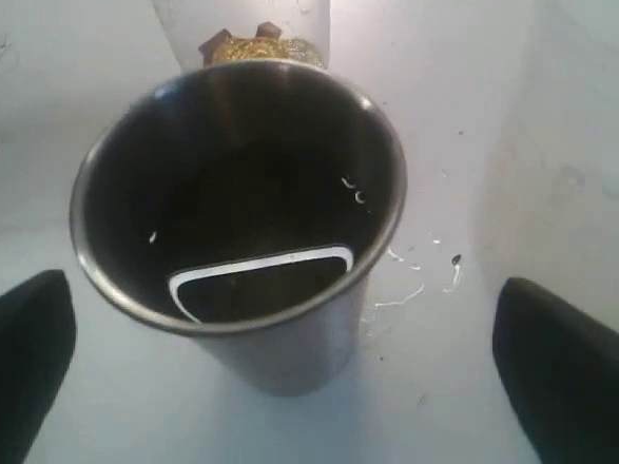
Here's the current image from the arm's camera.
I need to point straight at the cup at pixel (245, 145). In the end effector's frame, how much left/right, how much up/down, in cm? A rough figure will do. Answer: Move the gripper 1cm to the left and 2cm up.
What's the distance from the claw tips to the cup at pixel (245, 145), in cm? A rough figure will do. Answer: The gap is 8cm.
